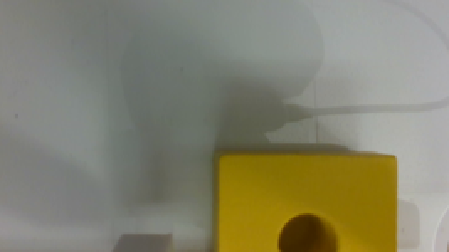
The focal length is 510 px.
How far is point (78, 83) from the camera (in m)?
0.171
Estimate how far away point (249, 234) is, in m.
0.144
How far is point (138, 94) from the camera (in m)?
0.172
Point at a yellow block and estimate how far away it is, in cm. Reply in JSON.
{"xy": [306, 222], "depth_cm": 16.4}
